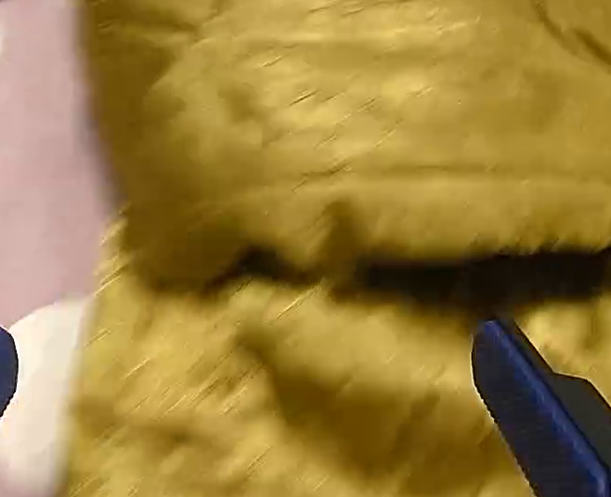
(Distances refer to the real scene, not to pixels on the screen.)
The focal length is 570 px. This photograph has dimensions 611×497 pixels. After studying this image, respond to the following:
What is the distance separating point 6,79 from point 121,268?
0.406 feet

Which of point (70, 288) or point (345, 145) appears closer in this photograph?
point (345, 145)

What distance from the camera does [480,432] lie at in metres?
0.156

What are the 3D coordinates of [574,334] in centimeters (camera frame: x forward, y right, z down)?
(18.4, 9.5, 3.3)

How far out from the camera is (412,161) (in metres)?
0.157

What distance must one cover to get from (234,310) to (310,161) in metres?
0.047

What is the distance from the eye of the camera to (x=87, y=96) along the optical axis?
0.223 m

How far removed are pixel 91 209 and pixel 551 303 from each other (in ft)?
0.563

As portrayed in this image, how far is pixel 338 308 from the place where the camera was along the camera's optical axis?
0.527 feet

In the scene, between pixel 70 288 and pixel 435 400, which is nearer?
pixel 435 400

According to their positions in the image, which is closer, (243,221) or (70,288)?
(243,221)

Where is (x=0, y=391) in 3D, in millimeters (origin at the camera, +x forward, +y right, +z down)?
(101, -60, 31)

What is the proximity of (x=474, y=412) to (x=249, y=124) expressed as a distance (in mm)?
107

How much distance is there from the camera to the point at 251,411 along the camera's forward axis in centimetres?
15.1

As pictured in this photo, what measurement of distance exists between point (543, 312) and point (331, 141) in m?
0.098

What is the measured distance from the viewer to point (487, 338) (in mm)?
110

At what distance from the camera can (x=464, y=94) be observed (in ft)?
0.553

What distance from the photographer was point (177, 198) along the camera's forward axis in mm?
158

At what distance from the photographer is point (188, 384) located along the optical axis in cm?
15.2

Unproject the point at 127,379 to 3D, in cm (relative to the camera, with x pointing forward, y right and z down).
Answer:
(15.2, -4.9, 3.8)

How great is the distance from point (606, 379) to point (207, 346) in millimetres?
138
